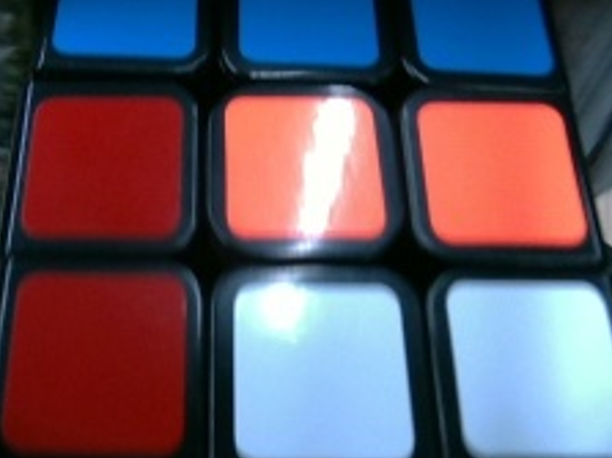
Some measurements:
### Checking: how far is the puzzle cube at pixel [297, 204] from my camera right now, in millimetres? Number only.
70

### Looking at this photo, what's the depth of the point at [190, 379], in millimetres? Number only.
61

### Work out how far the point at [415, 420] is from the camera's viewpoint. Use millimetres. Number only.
63

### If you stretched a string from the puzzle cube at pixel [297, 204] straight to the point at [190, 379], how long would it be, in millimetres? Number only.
23

